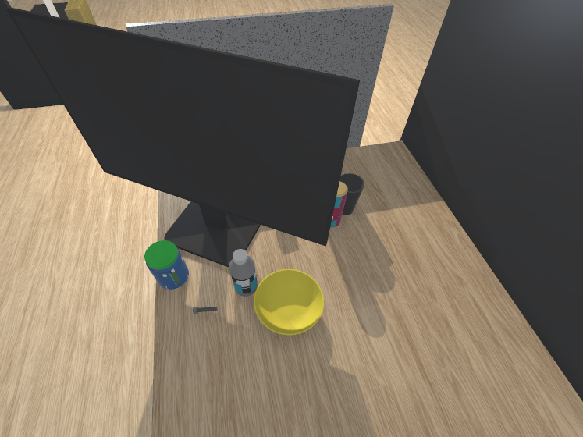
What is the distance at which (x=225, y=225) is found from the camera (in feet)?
2.802

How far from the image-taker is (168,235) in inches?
32.93

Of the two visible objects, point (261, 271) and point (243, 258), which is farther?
point (261, 271)

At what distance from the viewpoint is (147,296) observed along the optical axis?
5.035 ft

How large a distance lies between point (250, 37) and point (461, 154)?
74.0cm

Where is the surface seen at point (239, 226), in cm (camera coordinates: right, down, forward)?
(-14.0, 2.3, 86.0)

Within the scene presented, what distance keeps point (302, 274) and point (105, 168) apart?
57.5 cm

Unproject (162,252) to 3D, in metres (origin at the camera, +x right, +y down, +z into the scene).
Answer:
(-0.282, 0.075, 0.689)

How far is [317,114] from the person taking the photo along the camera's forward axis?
1.532 ft

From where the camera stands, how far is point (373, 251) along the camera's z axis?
83.3 cm

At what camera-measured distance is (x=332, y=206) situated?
1.980ft

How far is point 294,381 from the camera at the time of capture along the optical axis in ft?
2.085

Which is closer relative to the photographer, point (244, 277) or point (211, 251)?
point (244, 277)

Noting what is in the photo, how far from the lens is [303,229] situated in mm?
690

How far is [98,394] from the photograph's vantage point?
126.7 cm

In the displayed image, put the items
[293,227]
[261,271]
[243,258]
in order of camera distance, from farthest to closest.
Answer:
[261,271] > [293,227] > [243,258]

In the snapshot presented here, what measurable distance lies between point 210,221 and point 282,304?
0.293 metres

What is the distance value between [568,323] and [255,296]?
628 millimetres

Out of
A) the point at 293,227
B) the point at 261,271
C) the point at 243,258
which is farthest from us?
the point at 261,271

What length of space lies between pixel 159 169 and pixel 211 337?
395 mm

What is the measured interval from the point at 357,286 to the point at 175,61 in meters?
0.598

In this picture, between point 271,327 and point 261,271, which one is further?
point 261,271

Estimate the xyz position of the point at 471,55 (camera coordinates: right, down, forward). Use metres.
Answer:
(0.422, -0.381, 0.764)
